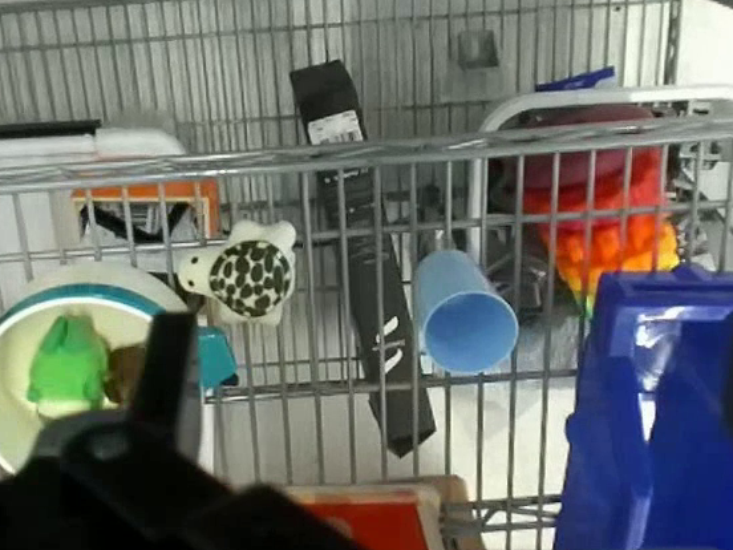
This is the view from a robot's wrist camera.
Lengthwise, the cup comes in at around 8 cm.
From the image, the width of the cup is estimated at 5 cm.
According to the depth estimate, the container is 50 cm from the camera.
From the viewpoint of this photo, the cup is 54 cm away.
